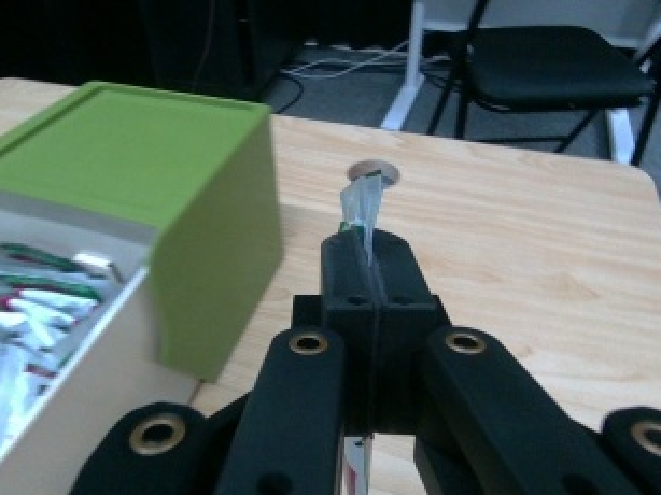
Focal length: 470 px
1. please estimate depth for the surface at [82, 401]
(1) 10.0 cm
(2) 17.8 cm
2
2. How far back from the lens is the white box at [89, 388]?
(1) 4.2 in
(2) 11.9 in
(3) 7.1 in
3
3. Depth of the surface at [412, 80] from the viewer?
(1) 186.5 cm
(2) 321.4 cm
1
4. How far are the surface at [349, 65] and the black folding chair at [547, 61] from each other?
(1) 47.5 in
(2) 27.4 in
1
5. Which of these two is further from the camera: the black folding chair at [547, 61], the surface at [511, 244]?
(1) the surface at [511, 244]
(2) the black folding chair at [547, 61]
2
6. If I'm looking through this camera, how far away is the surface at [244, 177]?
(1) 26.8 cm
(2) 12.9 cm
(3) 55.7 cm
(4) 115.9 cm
1
